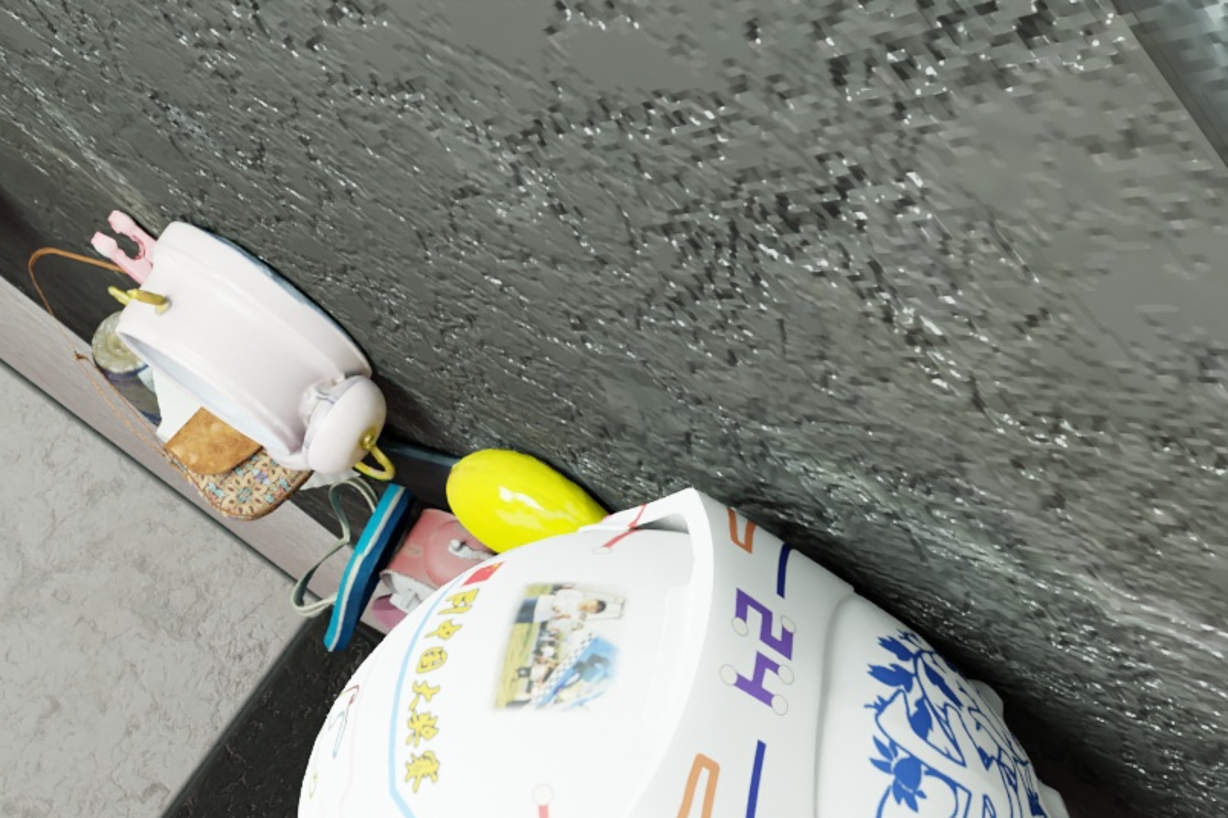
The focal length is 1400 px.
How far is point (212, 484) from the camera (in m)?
0.74
